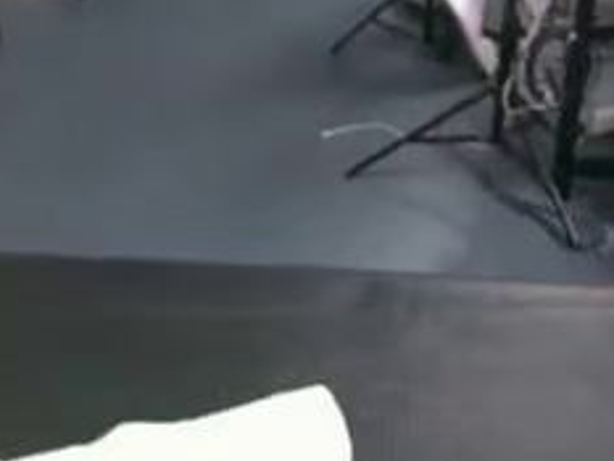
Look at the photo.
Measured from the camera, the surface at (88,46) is 341 centimeters away.
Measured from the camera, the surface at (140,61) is 322 centimeters away.
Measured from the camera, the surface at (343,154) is 242 centimeters away.
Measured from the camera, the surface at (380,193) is 219 centimeters away.
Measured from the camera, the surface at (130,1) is 397 centimeters away.
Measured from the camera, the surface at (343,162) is 237 centimeters away.
